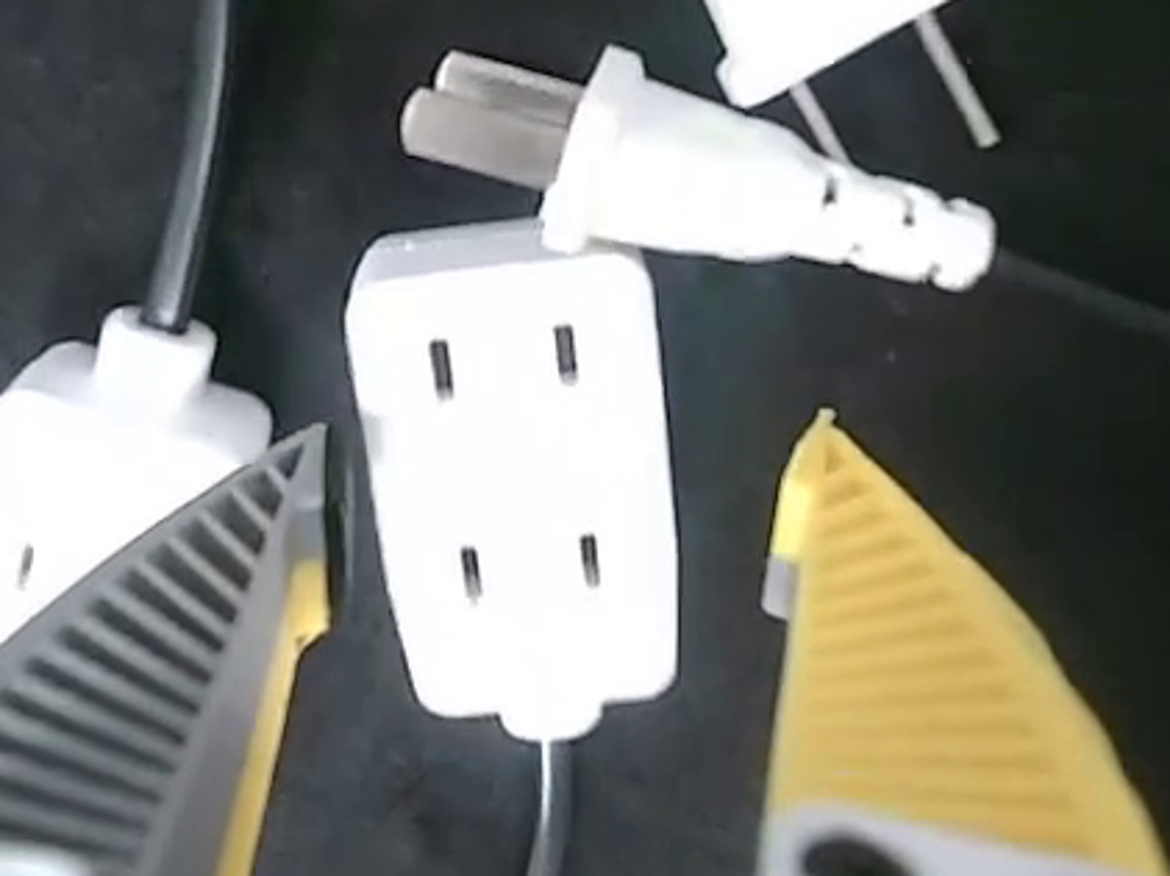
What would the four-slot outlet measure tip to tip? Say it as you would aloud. Five centimetres.
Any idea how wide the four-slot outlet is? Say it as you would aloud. Three centimetres.
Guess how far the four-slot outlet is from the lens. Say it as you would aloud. Twelve centimetres.
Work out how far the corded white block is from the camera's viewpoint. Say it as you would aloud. Thirteen centimetres.
